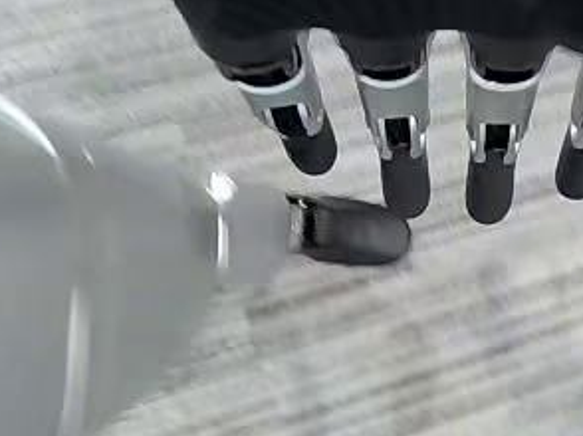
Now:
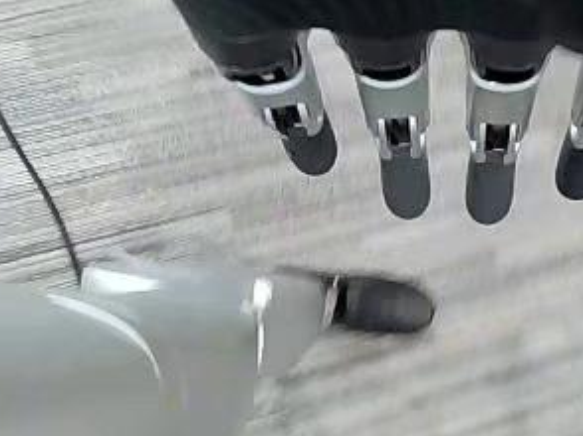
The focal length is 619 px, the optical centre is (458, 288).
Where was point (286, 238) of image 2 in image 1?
[248, 153]
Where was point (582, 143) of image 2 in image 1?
on the gripper
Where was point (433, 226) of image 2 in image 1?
hidden
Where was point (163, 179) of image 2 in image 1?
[103, 84]
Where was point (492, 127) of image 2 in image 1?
on the gripper
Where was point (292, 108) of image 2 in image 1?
on the gripper
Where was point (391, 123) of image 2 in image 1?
on the gripper
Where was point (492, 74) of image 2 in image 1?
on the gripper
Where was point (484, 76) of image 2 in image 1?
on the gripper
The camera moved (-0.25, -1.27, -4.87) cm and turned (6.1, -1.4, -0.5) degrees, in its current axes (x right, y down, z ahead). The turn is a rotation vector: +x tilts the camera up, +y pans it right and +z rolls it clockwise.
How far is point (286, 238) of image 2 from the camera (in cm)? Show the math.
Match in image 1: (248, 153)
Lens distortion: small
With the camera's turn undone = (248, 153) rotated by (-6.1, 1.4, 0.5) degrees = (269, 220)
Shift in y = 220 - 238 = -18 px
Pixels from centre = 220 - 288 = -68 px
Depth = (focal length * move down - pixels from centre * move ahead) / shift = (619 * (-1.27) - (-68) * (-4.87)) / (-18) = (-786.13 - 331.16) / (-18) = -1117.29 / (-18) = 62.1 cm
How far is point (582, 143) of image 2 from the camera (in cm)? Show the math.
Match in image 1: it moves with the camera, so can't triangulate
Depth ~ 15.6 cm
